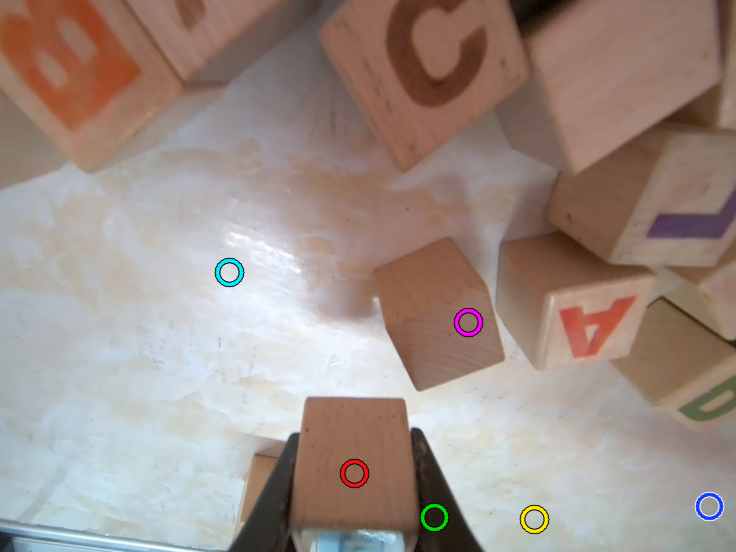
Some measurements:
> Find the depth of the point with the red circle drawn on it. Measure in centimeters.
7.5 cm
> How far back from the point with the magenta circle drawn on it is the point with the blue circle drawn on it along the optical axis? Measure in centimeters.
14.1 cm
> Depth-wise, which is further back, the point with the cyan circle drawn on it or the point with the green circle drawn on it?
the point with the cyan circle drawn on it
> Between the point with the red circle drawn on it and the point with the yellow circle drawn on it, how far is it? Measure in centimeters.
22.0 cm
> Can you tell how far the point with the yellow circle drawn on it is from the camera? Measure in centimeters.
22.4 cm
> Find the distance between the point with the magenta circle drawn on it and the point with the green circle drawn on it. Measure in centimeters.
4.4 cm
